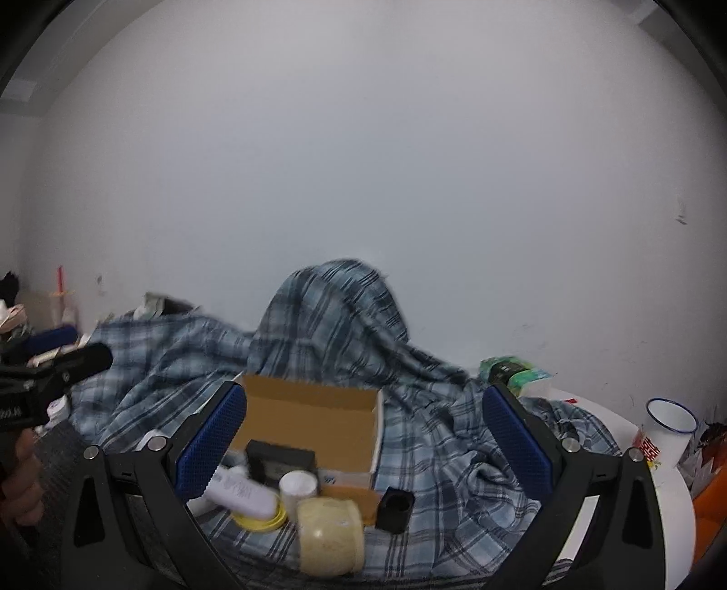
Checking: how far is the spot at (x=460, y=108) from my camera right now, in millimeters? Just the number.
495
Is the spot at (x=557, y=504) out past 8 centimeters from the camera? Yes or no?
No
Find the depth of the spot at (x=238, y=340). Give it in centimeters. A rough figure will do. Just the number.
53
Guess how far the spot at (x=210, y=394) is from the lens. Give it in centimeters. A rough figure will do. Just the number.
40
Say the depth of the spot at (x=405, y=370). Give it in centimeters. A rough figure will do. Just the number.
46
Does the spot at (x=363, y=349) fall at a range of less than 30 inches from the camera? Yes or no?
Yes
